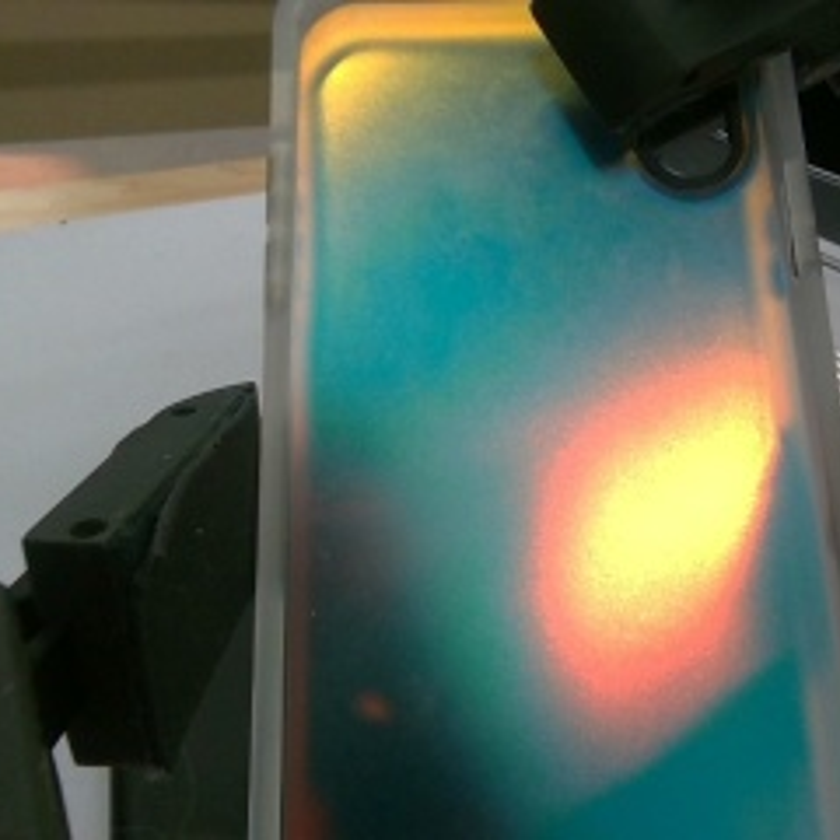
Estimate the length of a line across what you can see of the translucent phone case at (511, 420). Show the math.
Real span: about 6.9 cm
Opposite edges: (266, 419), (837, 423)
Span in the image = sqrt((837 - 266)^2 + (423 - 419)^2) = 571 px
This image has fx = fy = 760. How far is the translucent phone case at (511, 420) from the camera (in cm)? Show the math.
Distance from the camera = focal length * real span / span in the image = 760 * 6.9 / 571 = 9.2 cm
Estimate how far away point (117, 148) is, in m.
1.408
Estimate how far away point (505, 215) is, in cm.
9.5
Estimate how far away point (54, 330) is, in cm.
28.8
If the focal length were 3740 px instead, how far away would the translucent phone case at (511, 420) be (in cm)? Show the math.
Distance from the camera = focal length * real span / span in the image = 3740 * 6.9 / 571 = 45.2 cm
